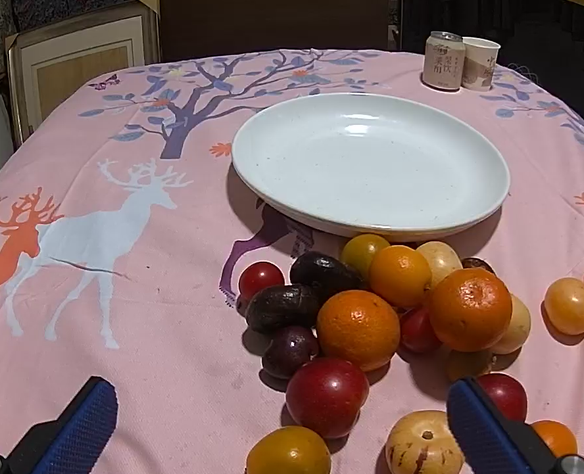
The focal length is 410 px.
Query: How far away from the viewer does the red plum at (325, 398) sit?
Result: 17.4 centimetres.
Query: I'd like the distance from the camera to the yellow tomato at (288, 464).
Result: 15.0 centimetres.
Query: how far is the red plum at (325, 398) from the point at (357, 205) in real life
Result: 19.0 centimetres.
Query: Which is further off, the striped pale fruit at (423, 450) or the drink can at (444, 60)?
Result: The drink can.
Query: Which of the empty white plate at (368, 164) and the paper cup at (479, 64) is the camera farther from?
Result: The paper cup.
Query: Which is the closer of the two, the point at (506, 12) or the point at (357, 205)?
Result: The point at (357, 205).
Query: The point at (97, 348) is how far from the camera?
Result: 22.6 centimetres.
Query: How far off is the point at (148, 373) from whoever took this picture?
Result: 21.5 centimetres.
